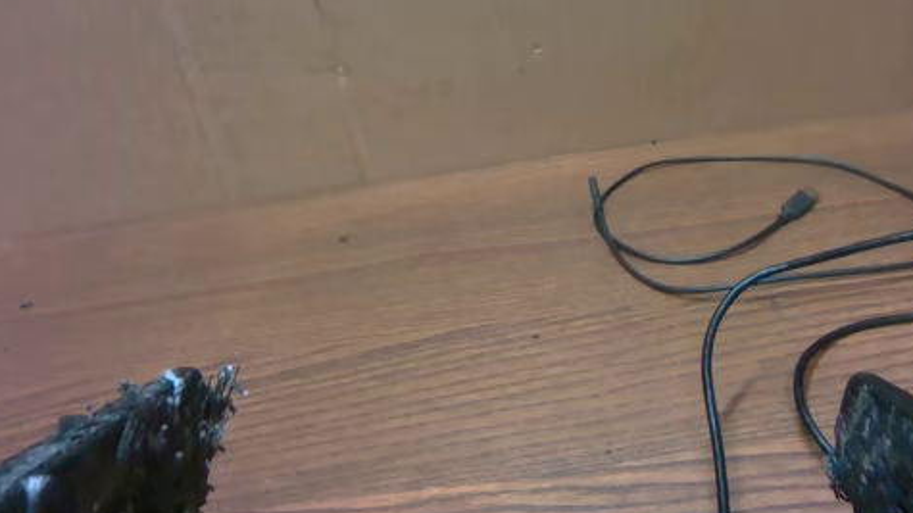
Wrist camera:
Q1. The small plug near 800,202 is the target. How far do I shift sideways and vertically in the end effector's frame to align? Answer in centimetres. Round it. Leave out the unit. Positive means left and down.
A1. -20, 14

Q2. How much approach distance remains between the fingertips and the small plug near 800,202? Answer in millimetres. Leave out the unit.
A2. 347

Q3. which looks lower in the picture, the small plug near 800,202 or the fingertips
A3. the fingertips

